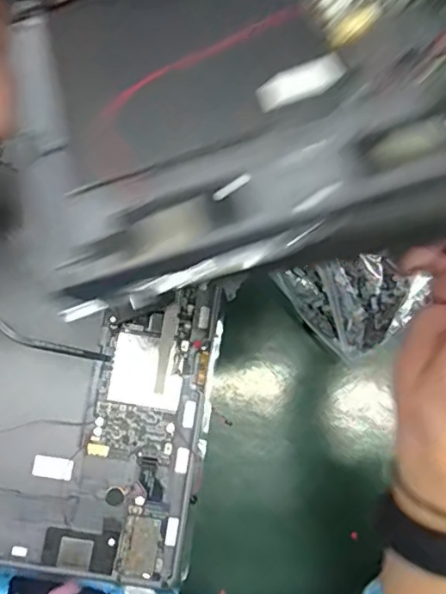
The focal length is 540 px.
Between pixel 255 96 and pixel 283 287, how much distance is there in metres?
0.24

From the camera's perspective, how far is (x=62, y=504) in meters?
0.28

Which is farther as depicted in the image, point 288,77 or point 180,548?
point 180,548

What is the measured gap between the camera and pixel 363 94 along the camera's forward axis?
0.17 metres

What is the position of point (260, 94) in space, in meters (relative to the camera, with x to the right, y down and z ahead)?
(0.011, -0.065, 0.176)

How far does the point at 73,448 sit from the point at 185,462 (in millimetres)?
61

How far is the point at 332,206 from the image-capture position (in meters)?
0.15

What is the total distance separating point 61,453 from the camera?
0.933ft

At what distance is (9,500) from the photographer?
0.919 ft

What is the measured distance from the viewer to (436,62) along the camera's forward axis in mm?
168

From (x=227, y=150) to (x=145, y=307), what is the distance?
5.96 inches

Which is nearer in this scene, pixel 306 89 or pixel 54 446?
pixel 306 89

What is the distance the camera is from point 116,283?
0.15 meters

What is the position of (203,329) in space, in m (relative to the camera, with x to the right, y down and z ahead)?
(-0.012, 0.019, 0.309)

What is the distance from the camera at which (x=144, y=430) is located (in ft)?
0.96

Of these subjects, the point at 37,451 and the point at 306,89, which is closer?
the point at 306,89

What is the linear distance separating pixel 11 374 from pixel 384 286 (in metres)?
0.26

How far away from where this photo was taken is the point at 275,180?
0.16 meters

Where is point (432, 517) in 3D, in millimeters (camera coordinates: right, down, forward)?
(96, 103, 256)

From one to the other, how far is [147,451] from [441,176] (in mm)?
208

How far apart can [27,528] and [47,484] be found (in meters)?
0.02
